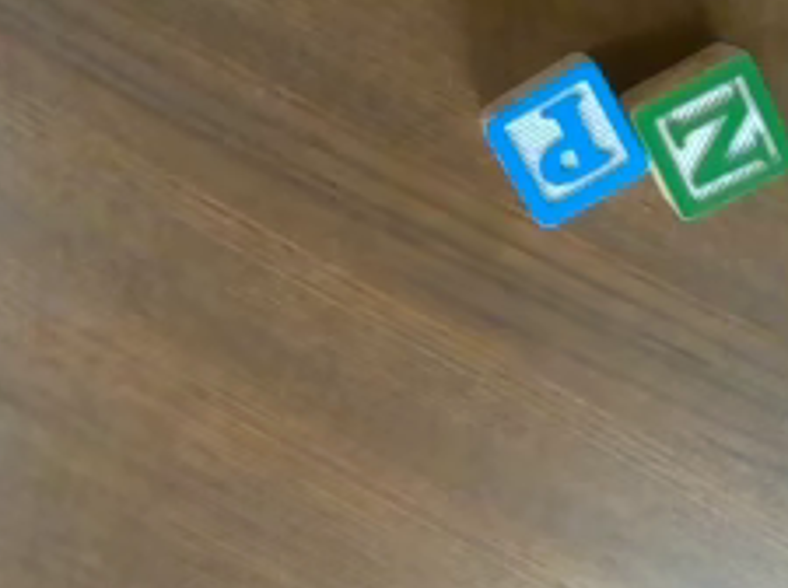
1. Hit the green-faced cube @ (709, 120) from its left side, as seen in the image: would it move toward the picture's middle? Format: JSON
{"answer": "no"}
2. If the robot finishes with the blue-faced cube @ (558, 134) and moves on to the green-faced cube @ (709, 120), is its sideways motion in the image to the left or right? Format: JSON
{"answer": "right"}
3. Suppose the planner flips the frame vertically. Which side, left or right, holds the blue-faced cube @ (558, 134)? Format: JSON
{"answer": "right"}
